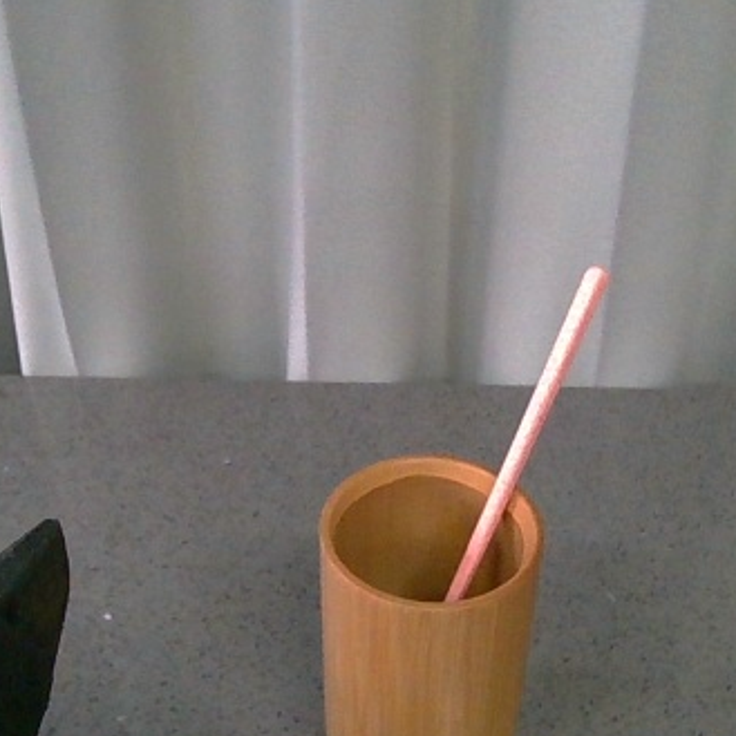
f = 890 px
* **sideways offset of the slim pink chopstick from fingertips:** 78 mm to the right
